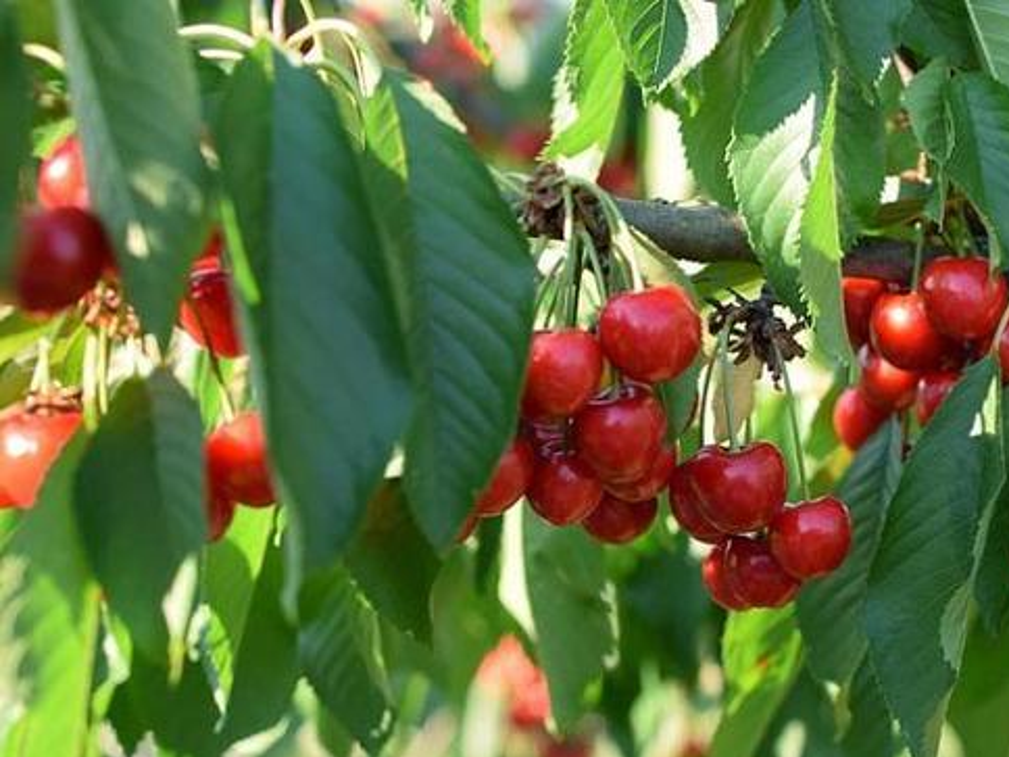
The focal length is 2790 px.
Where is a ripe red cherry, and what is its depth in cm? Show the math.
Location: (57, 259)
Edge pixels: (30, 311), (82, 211)
Span in pixels = sqrt((82 - 30)^2 + (311 - 211)^2) = 113 px
True span ≈ 2.2 cm
Distance from the camera = focal length * true span / span in pixels = 2790 * 2.2 / 113 = 54.3 cm
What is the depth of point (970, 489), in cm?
71.2
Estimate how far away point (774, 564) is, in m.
0.76
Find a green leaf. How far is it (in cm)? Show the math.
Location: (311, 301)
Edge pixels: (274, 51), (345, 547)
Span in pixels = sqrt((345 - 274)^2 + (547 - 51)^2) = 501 px
True span ≈ 9.6 cm
Distance from the camera = focal length * true span / span in pixels = 2790 * 9.6 / 501 = 53.5 cm
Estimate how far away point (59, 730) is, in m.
0.60
